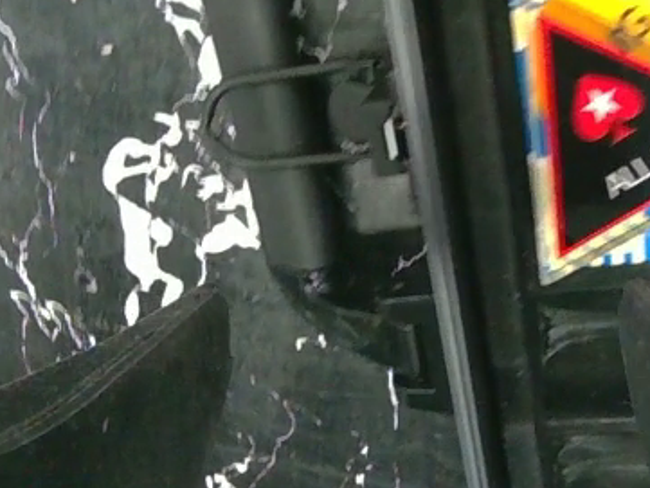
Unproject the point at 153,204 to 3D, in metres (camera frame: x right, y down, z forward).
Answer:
(-0.053, -0.013, 0.258)

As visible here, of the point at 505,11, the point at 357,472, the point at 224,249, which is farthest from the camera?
the point at 357,472

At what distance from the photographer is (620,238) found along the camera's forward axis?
0.594ft

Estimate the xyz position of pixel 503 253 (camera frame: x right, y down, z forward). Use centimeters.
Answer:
(4.4, 0.2, 18.7)

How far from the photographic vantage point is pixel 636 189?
17.0 cm

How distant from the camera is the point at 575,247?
0.182 meters

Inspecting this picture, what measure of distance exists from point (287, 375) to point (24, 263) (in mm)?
97

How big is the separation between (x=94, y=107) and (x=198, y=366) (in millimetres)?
141

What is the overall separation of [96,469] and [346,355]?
174 millimetres

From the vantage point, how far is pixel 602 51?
6.36 inches

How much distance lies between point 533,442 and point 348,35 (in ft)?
0.403

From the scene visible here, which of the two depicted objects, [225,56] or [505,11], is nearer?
[505,11]

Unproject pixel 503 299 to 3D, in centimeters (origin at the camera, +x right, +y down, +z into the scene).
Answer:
(4.5, 1.4, 19.2)

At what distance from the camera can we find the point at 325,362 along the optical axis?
0.878 ft

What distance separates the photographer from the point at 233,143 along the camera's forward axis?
0.221m

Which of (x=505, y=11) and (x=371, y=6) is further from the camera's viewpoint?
(x=371, y=6)

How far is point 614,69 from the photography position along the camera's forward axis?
16.2cm

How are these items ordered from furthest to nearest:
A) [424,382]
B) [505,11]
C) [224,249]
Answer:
[224,249] → [424,382] → [505,11]

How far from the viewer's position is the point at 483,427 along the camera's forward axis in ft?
0.663

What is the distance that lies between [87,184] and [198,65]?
0.058 m

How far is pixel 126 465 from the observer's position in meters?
0.102

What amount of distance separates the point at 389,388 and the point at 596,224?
11.1 centimetres
